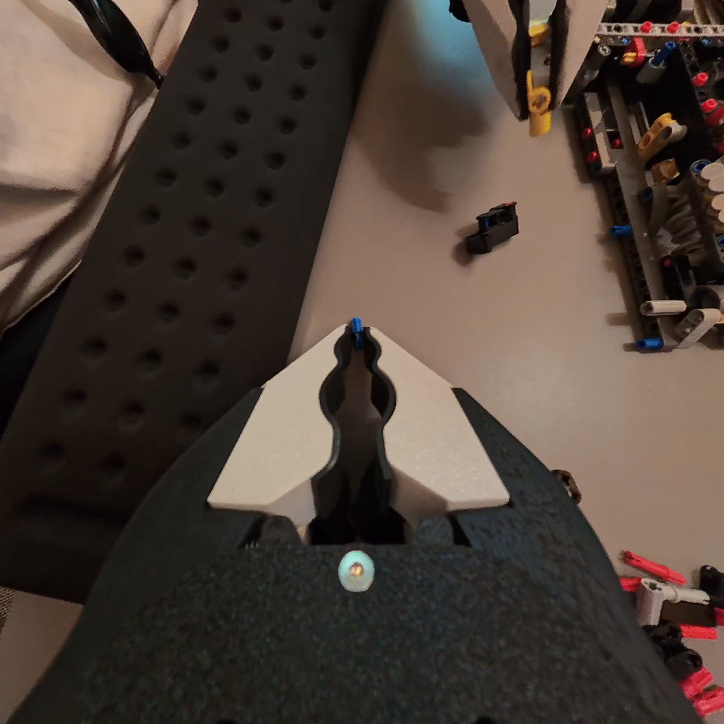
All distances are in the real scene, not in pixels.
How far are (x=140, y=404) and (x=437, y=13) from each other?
0.297m

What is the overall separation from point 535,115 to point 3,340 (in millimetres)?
343

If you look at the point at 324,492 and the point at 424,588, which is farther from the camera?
the point at 324,492

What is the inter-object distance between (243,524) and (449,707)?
0.042m

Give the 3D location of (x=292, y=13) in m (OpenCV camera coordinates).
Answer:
(-0.038, -0.194, 0.169)

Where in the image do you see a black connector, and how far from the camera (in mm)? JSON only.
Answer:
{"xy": [493, 228], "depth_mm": 158}

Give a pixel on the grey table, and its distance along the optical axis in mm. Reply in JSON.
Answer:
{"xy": [490, 391], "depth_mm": 151}

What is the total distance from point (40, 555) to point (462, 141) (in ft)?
0.912

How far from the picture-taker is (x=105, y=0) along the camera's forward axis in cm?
15.4

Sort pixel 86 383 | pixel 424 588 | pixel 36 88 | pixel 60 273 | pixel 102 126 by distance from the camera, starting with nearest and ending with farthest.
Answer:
pixel 424 588
pixel 86 383
pixel 36 88
pixel 102 126
pixel 60 273

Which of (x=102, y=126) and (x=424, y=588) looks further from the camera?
(x=102, y=126)

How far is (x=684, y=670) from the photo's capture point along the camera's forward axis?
0.123m

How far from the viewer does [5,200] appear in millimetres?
154

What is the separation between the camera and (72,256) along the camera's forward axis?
19.7 centimetres

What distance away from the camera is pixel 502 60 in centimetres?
11.9

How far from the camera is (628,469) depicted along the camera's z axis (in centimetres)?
14.6

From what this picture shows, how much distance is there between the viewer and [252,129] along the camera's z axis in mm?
152

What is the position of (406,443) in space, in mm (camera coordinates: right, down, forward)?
(11, 21, 77)

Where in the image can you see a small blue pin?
(355, 325)

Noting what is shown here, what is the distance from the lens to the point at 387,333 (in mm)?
155
